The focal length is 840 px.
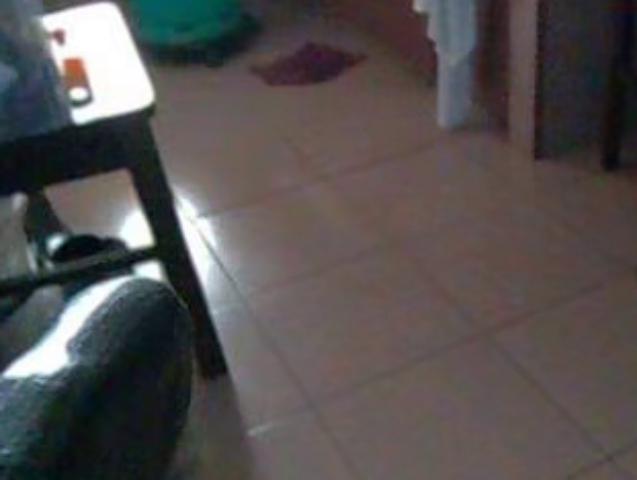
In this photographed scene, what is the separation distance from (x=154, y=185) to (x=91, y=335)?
936 millimetres

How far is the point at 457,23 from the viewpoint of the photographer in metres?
1.556

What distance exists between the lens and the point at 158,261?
3.456ft

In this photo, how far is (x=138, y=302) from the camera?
0.093 meters

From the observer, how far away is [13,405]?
0.073 meters

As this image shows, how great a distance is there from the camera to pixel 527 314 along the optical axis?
3.915 ft

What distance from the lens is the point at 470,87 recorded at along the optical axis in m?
1.657

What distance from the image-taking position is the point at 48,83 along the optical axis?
907mm

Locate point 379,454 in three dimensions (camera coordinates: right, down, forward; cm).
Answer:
(7.6, 26.6, 101.7)

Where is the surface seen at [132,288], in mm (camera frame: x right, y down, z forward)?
(-21, 6, 97)

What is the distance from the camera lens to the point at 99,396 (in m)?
0.077

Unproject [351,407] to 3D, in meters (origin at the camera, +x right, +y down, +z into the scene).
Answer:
(0.044, 0.221, 1.090)

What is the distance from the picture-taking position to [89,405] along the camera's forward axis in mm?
75
